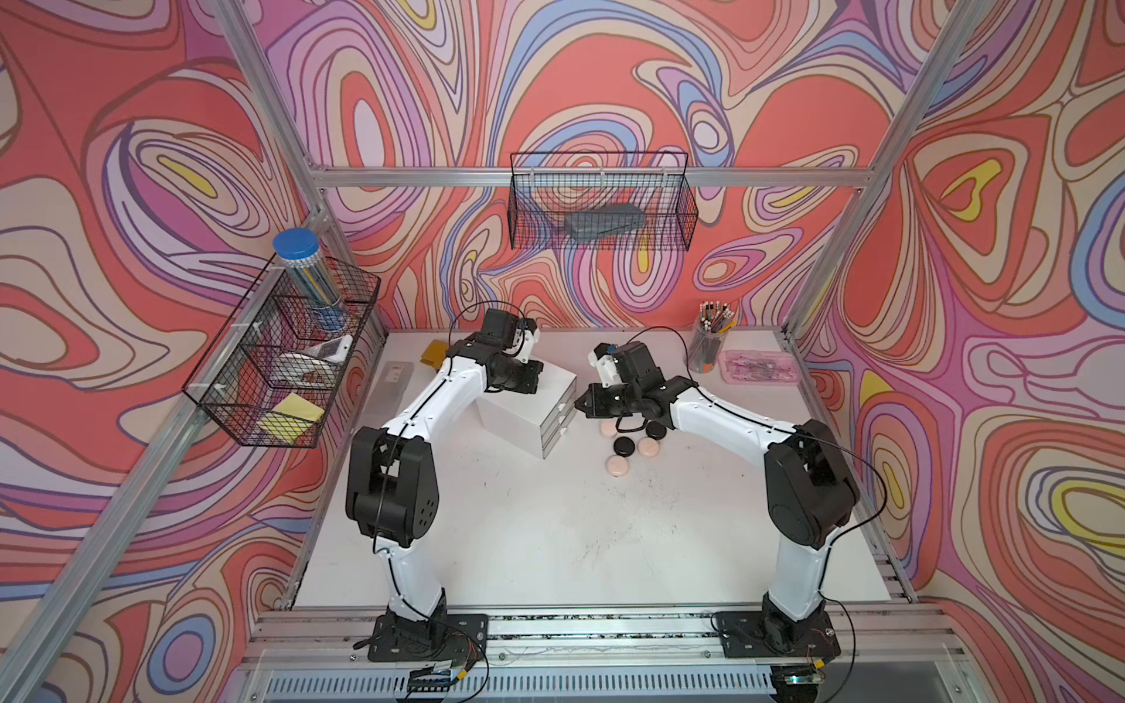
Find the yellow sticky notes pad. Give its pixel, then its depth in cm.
(288, 420), 64.4 cm
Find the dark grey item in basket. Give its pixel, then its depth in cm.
(623, 217), 89.5 cm
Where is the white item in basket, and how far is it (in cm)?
(335, 350), 74.3 cm
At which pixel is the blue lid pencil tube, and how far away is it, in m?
(300, 249), 0.710 m
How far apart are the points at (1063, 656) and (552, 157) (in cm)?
114.3
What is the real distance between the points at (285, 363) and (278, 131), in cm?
45.8
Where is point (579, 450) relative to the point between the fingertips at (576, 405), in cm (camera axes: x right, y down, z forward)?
1.0, 10.8, 7.1
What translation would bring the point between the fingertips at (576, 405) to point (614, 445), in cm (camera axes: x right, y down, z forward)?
9.0, 9.7, 7.2
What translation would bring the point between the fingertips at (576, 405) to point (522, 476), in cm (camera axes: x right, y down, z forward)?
-11.9, 16.3, 5.0
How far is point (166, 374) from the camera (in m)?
0.599
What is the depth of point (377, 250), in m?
1.062
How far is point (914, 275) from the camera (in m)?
0.822
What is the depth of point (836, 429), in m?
1.073
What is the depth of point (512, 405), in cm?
89.2
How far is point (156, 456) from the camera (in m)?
0.565
